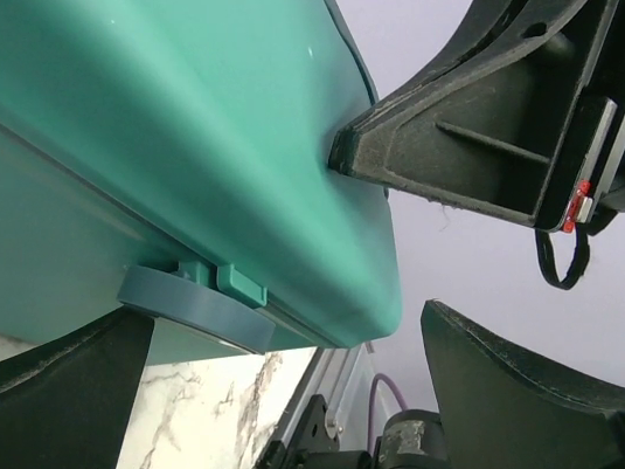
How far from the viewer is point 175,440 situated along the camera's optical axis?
0.271m

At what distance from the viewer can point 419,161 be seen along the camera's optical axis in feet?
0.496

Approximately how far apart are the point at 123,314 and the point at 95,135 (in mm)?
67

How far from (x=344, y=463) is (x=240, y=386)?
10.7 centimetres

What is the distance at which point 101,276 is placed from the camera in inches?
5.28

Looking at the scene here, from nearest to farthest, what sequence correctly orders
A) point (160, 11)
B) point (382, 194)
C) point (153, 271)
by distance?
point (160, 11) < point (153, 271) < point (382, 194)

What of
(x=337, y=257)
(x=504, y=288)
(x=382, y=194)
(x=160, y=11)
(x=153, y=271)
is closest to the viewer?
(x=160, y=11)

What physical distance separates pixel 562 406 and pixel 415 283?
575 mm

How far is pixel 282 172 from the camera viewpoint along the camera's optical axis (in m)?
0.111

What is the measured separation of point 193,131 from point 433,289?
58.3cm

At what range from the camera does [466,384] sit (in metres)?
0.108

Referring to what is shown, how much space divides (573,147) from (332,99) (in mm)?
87

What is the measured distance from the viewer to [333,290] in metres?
0.146

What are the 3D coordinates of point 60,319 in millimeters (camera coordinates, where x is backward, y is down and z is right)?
(-171, 32, -96)

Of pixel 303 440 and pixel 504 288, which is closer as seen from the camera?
pixel 303 440

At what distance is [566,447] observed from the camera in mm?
66

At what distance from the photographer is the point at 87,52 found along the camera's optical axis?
0.067 meters

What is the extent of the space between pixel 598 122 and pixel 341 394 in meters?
0.449

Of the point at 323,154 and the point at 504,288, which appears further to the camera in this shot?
the point at 504,288

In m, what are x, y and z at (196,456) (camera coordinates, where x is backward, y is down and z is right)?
(-0.285, 0.142, -0.074)

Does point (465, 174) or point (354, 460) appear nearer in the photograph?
point (465, 174)

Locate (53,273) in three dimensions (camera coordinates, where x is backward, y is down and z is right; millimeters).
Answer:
(-132, 11, -76)

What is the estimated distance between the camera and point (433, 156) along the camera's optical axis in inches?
6.05
